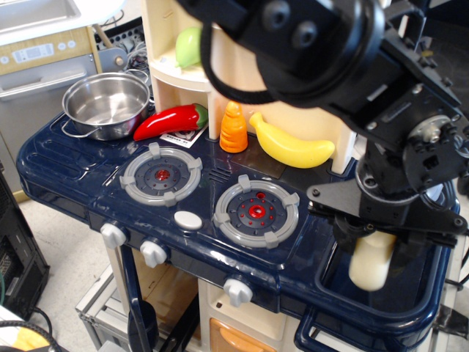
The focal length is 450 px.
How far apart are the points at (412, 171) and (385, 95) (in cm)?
5.6
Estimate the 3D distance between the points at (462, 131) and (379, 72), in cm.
8.8
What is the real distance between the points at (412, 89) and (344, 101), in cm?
2.7
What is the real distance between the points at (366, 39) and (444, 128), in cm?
8.0
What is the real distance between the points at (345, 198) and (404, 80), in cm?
14.2
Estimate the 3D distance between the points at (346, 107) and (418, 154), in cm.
5.1
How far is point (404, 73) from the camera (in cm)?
17.5
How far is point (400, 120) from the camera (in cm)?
18.7
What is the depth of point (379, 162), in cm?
24.1
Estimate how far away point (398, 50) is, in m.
0.164
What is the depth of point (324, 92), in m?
0.146
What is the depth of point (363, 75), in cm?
16.5
